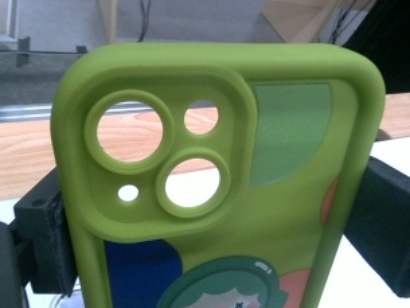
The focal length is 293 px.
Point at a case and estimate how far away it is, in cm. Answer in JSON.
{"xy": [250, 202], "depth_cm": 7.0}
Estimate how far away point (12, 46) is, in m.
1.388
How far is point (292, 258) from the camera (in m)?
0.082
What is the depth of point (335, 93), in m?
0.063
